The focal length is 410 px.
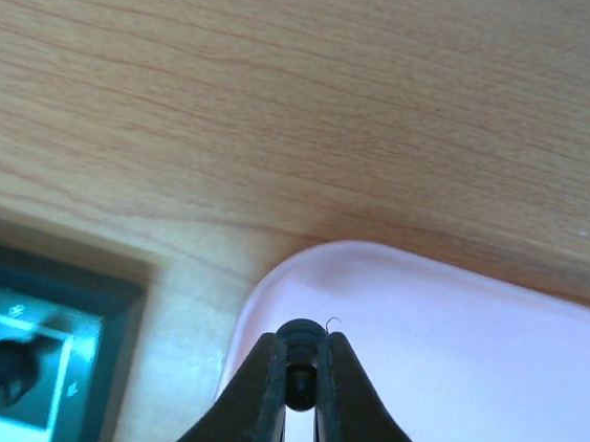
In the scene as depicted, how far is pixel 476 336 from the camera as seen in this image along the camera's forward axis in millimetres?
128

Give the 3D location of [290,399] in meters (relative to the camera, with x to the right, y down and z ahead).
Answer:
(-0.001, 0.036, 0.084)

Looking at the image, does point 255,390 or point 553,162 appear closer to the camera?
point 255,390

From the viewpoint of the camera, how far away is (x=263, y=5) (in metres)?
0.11

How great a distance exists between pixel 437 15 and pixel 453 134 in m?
0.03

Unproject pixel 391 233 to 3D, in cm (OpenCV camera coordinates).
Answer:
(2.9, 0.4, 12.5)

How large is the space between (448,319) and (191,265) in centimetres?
8.2

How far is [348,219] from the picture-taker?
0.408 feet

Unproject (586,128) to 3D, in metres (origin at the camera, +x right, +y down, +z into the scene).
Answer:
(0.085, -0.027, 0.117)

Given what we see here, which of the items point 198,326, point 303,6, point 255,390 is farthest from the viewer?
point 198,326

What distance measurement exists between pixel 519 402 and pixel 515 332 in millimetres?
25

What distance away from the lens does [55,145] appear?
0.403 ft

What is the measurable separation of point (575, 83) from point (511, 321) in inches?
2.86

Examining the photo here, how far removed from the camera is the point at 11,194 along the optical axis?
0.13 m

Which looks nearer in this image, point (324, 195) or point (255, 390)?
point (255, 390)

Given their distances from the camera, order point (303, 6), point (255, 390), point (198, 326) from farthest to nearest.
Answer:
point (198, 326)
point (303, 6)
point (255, 390)

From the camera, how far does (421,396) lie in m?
0.13

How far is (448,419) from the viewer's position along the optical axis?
0.440 feet

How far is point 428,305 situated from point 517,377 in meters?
0.04

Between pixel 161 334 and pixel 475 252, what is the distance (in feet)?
0.34

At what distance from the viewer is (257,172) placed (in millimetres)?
122

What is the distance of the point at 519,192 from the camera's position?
0.397 feet
